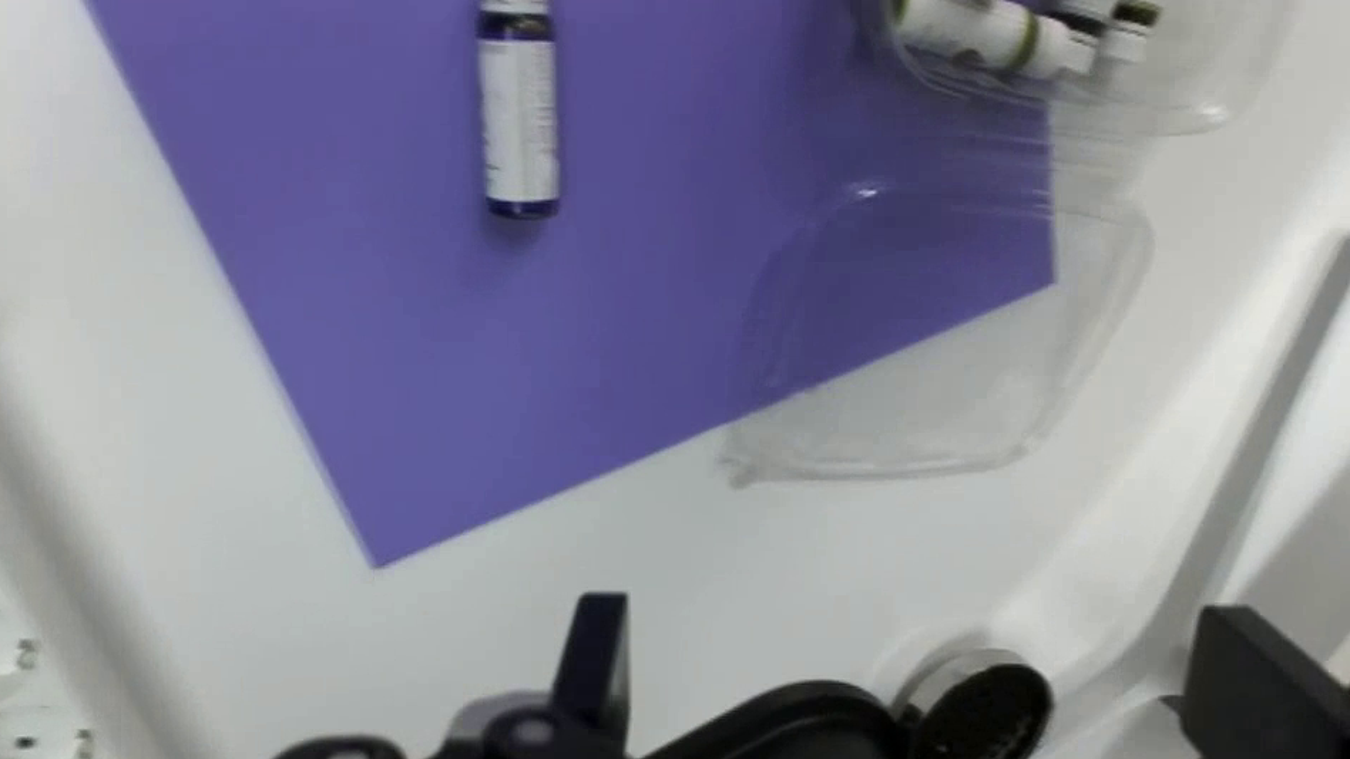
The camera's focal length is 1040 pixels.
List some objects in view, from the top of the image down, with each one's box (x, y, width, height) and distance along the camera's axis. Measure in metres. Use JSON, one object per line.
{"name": "purple paper sheet", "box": [93, 0, 959, 565], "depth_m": 0.390}
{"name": "small labeled bottle", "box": [476, 0, 84, 219], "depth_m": 0.340}
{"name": "clear plastic container", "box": [856, 0, 436, 137], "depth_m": 0.467}
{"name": "clear plastic container", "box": [723, 145, 428, 338], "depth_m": 0.470}

